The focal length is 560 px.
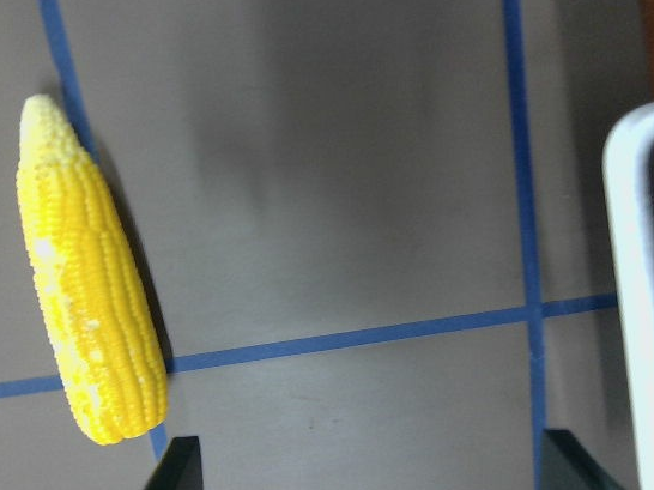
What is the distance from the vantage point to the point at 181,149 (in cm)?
30.6

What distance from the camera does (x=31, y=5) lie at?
282 mm

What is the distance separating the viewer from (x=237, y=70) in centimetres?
29.8

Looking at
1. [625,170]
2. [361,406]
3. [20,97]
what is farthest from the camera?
[361,406]

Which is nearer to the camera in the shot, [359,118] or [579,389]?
[359,118]

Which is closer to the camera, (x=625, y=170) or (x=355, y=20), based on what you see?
(x=625, y=170)

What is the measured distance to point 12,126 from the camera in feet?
0.972

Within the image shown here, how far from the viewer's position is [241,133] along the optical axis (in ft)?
1.004

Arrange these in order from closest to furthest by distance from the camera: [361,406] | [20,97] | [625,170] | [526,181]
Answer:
[625,170] < [20,97] < [526,181] < [361,406]

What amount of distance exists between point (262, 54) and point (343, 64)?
0.142 ft

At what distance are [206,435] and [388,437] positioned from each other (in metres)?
0.116

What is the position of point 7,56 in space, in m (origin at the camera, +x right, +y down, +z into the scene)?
(-0.166, -0.098, 0.287)

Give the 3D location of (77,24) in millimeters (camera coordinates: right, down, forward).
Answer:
(-129, -114, 286)

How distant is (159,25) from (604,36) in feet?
0.790

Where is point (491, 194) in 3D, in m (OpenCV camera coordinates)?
(0.096, -0.029, 0.325)

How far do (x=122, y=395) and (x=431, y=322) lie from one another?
0.596 ft

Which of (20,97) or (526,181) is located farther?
(526,181)

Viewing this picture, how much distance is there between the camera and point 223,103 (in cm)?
30.1

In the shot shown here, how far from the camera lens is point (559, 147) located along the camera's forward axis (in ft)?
1.053

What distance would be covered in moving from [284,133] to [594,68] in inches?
6.97

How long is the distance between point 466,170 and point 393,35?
8.6 centimetres

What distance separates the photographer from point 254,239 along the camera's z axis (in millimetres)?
321

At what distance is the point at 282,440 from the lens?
354 millimetres
